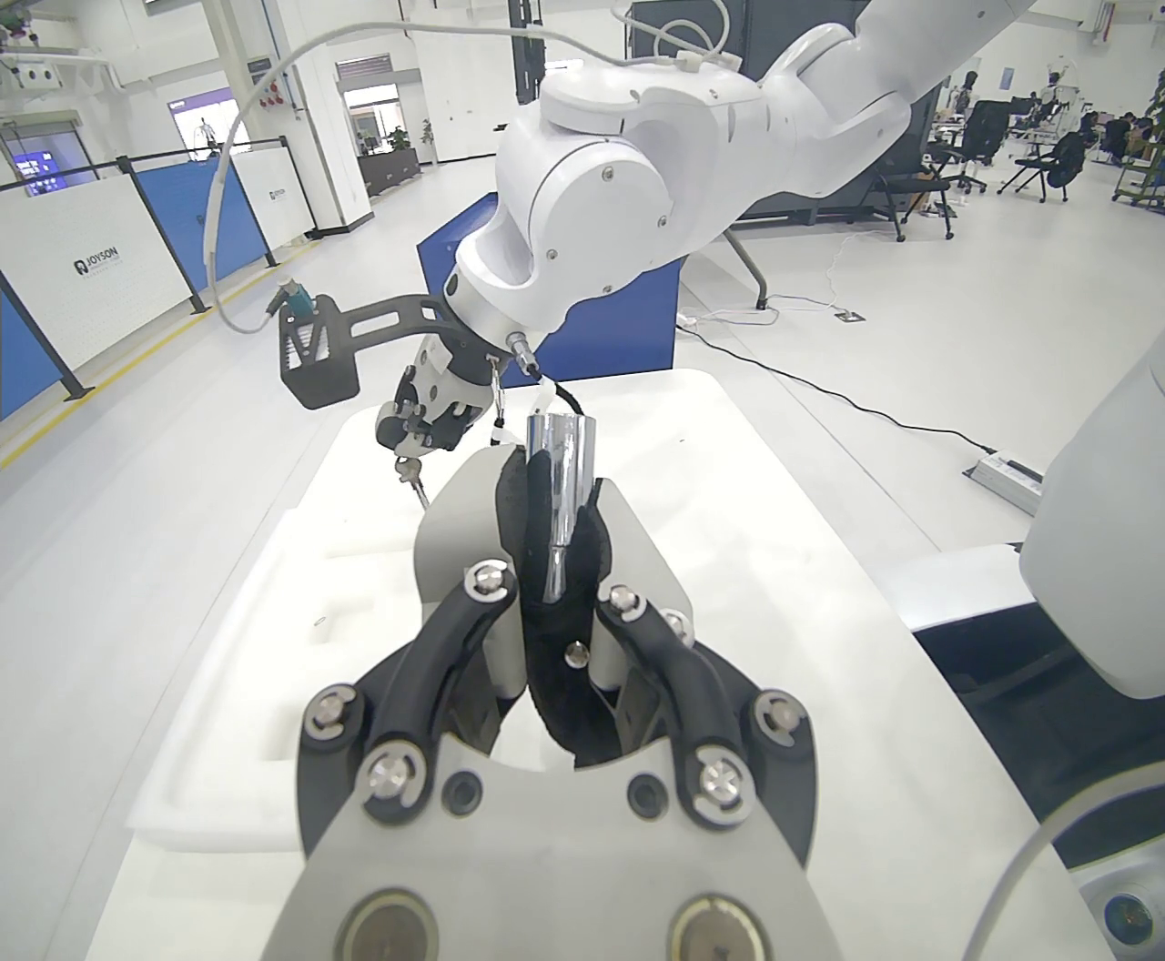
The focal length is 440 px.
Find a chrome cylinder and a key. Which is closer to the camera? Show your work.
Chrome cylinder: pixel (564, 435), depth ≈ 12.8 cm
Key: pixel (406, 465), depth ≈ 38.7 cm
Comparison: 12.8 < 38.7
Answer: chrome cylinder
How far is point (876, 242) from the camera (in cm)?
326.4
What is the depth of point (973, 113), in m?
3.59
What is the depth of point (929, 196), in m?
3.80
